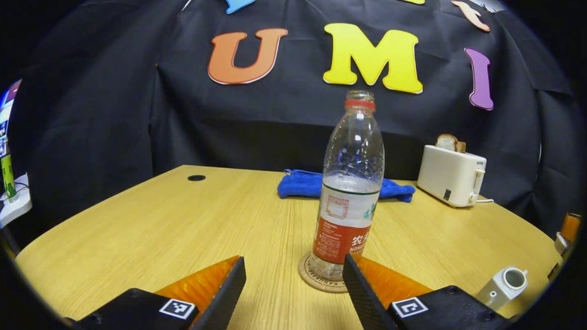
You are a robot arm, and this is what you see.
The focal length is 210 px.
Input: What's the z-distance of pixel x=441, y=143 from the camera in metres?
Output: 0.446 m
Input: Give the depth of pixel x=372, y=322 relative to the camera. I need it in metres.
Output: 0.064 m
Input: Estimate depth: pixel x=294, y=66. I need it in metres.
Output: 0.551 m
Input: Estimate how far from the lens pixel x=366, y=142 is. I need it in metres.
Output: 0.153 m
Input: camera to pixel x=434, y=261 distance pls
I need it in metres.
Output: 0.190 m
Input: distance camera pixel x=203, y=93
I need it in metres.
Output: 0.589 m
Input: Tell me the distance from the camera to pixel x=293, y=67. I need it in metres.
Output: 0.552 m
